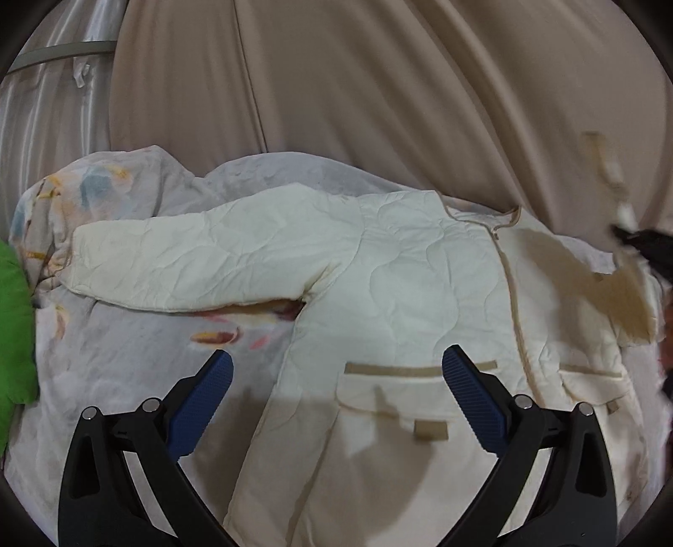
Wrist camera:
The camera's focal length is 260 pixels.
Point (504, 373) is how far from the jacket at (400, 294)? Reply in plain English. Going straight from the jacket at (400, 294) to point (504, 373) covers 14.6 cm.
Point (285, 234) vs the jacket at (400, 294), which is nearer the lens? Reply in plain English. Of point (285, 234) and the jacket at (400, 294), the shallower in depth is the jacket at (400, 294).
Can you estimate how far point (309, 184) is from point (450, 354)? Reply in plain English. Taking depth into account, point (450, 354) and point (309, 184) are 36.0 cm apart.
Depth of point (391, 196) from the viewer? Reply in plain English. Along the camera's viewing axis, point (391, 196) is 41.3 cm out.
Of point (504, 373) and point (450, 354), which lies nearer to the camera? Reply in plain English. When point (504, 373) and point (450, 354) are compared by distance to the camera, the closer is point (450, 354).
